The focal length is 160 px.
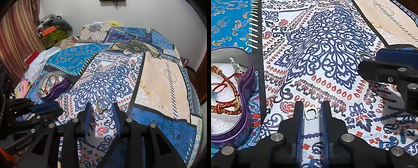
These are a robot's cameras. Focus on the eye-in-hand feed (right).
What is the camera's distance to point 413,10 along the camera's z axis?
5.056ft

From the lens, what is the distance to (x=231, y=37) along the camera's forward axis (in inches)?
7.95

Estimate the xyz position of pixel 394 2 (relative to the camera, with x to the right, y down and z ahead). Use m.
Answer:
(0.214, -0.210, 0.350)

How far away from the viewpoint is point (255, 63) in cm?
19.1

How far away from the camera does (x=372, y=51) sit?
17.9 cm

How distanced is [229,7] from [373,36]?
24.7 centimetres

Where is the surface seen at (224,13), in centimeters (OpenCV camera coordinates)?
(-15.0, -11.2, 21.8)

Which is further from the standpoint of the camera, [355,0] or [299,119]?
[355,0]

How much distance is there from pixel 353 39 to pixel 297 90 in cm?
9.4

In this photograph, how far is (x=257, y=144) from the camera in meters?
0.074

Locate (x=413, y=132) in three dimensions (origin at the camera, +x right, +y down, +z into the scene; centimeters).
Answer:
(7.8, 4.1, 10.7)

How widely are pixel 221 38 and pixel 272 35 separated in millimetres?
77

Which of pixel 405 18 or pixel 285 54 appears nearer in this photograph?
pixel 285 54

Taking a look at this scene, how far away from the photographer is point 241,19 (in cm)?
21.8

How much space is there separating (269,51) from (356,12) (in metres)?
0.149

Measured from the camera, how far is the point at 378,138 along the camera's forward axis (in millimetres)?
109

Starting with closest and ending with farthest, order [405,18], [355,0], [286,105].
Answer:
[286,105]
[355,0]
[405,18]

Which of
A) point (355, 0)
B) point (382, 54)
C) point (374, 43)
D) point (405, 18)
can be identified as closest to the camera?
point (382, 54)

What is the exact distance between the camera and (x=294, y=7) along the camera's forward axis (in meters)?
0.260

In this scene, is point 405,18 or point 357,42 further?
point 405,18

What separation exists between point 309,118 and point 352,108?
0.037m

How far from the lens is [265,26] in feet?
0.729

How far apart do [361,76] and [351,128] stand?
2.21 inches
